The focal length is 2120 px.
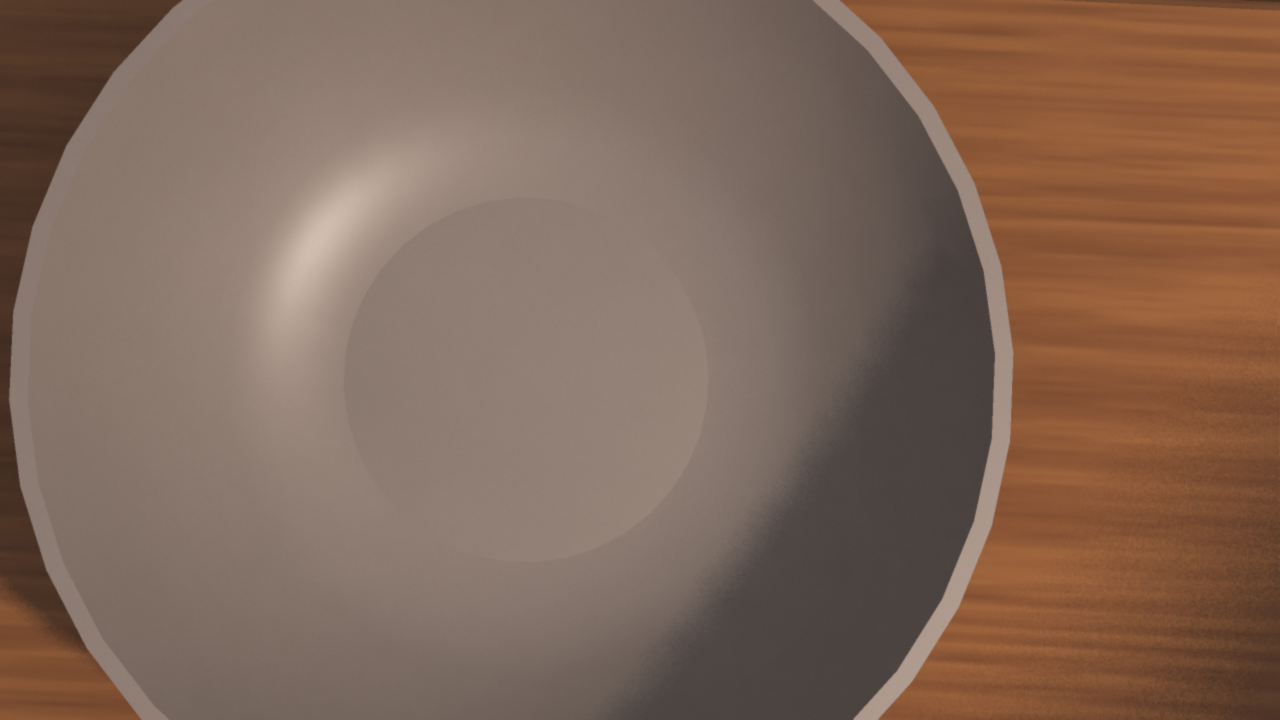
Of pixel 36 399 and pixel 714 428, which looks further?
pixel 714 428

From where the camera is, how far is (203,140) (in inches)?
14.55

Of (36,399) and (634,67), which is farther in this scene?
(634,67)

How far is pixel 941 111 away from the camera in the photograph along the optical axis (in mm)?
399

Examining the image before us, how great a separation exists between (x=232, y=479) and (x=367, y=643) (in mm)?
38

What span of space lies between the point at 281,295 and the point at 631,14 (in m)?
0.083

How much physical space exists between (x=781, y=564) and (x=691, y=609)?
0.019 m

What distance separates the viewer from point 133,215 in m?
0.364

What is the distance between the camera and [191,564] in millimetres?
371

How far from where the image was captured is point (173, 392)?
37.7 centimetres

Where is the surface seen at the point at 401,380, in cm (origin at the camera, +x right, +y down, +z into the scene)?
(-4.4, 0.4, 39.4)

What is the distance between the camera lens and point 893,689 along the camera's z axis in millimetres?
346

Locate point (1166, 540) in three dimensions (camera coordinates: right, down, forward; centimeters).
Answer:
(9.9, 3.4, 39.8)

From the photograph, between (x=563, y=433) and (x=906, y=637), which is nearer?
(x=906, y=637)

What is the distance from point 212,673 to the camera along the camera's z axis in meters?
0.362

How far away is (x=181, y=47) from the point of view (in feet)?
1.154

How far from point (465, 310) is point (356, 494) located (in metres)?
0.040
